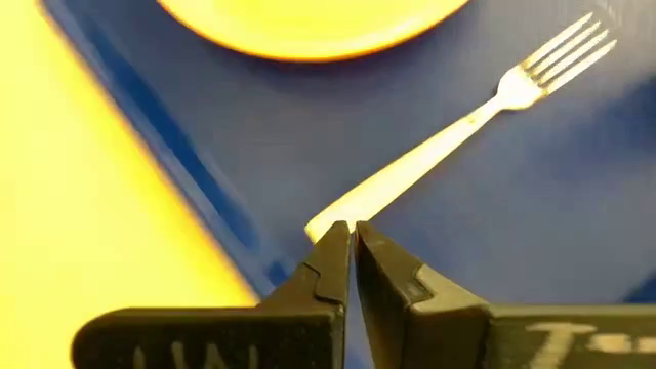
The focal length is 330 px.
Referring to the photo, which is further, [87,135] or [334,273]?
[87,135]

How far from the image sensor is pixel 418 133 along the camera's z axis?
19.9cm

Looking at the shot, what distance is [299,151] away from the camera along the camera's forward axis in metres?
0.203

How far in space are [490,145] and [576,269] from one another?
0.085m

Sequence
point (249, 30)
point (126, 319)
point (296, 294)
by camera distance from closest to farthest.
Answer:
point (126, 319), point (296, 294), point (249, 30)

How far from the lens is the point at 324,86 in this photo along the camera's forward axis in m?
0.205

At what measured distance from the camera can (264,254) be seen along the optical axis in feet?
0.651

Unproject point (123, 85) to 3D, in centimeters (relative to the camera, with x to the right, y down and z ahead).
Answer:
(-13.1, -6.3, 21.4)

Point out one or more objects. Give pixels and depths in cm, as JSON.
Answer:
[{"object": "fork", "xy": [472, 118], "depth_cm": 19.7}, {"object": "tray", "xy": [533, 236], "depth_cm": 19.1}]

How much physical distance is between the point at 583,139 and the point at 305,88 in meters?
0.168

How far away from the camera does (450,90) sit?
0.655ft

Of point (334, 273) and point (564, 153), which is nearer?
point (334, 273)

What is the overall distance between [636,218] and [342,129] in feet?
0.576

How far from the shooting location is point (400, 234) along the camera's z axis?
0.643 feet

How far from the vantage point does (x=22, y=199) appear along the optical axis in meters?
0.224

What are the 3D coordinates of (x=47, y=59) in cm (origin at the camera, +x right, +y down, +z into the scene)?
(-19.6, -8.6, 23.2)

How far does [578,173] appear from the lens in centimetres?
19.3

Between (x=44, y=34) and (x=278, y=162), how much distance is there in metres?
0.193
